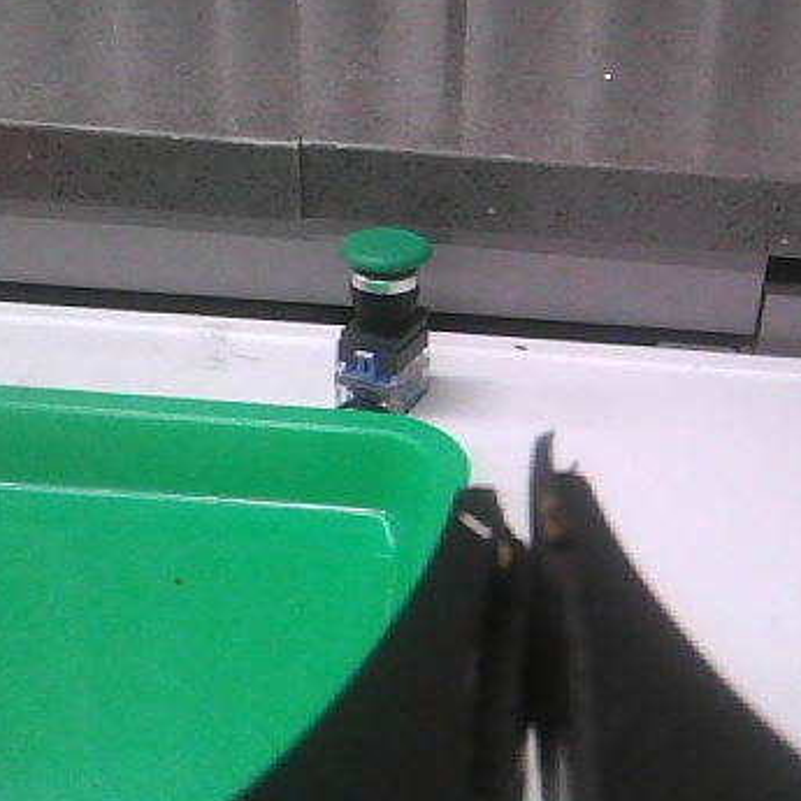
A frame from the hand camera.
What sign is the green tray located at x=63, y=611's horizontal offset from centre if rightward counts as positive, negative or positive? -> negative
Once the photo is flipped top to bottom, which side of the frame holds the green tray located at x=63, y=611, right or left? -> left
